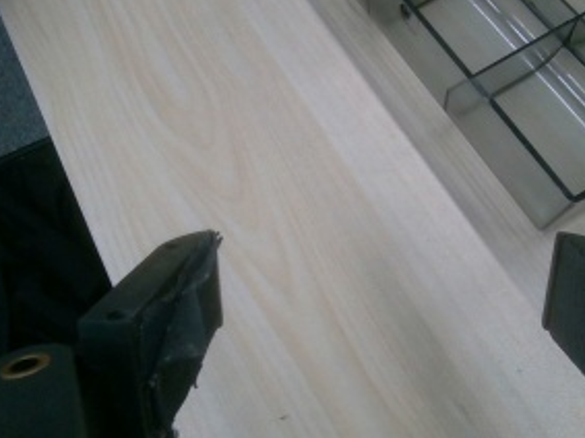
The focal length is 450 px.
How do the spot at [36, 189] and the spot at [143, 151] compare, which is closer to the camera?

the spot at [143, 151]

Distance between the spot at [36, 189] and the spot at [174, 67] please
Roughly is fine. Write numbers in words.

one hundred eighty-two millimetres

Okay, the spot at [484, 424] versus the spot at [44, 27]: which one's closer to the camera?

the spot at [484, 424]

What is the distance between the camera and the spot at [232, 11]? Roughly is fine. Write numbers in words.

two hundred twenty-nine millimetres

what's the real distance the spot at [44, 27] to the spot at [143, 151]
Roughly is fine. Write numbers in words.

one hundred millimetres

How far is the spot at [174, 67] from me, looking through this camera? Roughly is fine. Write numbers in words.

two hundred twenty-five millimetres

